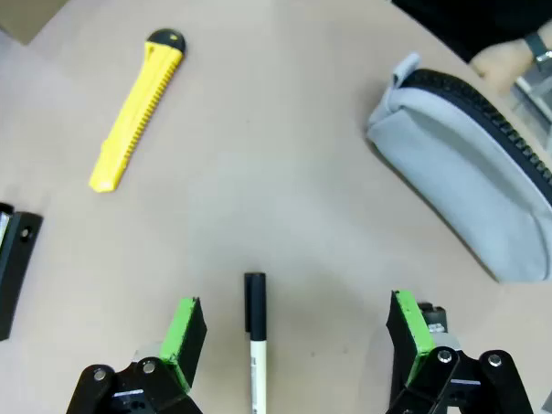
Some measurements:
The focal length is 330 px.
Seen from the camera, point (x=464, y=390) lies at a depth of 0.082 m.
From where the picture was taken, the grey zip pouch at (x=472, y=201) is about 0.227 m away.
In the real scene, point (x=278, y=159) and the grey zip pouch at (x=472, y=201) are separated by 0.157 m, point to point.
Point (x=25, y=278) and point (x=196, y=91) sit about 0.216 m from each other.
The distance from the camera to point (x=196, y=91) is 0.259 m.
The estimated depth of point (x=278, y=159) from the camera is 0.258 m.
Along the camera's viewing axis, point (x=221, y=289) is 0.240 m out.
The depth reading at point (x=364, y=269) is 0.255 m.
